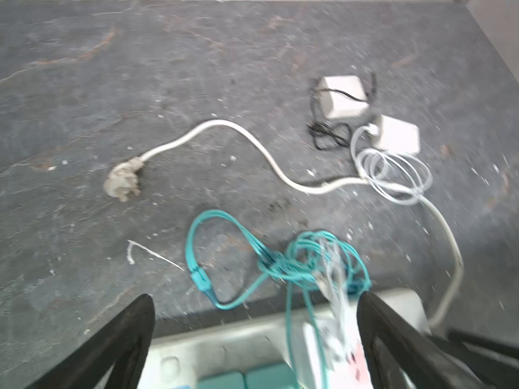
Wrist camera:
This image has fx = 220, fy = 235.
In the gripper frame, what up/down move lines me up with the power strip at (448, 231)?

110 mm down

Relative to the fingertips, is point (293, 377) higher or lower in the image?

Lower

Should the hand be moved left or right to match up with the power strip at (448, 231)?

Right

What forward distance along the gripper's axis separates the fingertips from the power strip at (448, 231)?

186 mm

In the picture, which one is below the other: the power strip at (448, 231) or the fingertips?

The fingertips

